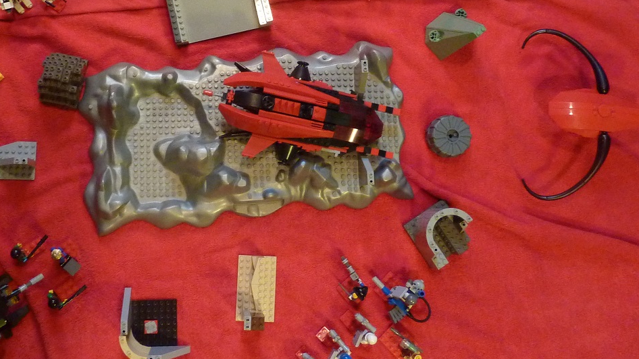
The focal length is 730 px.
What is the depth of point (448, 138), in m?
0.924
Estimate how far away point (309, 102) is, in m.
0.884
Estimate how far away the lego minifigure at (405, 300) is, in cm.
90.7
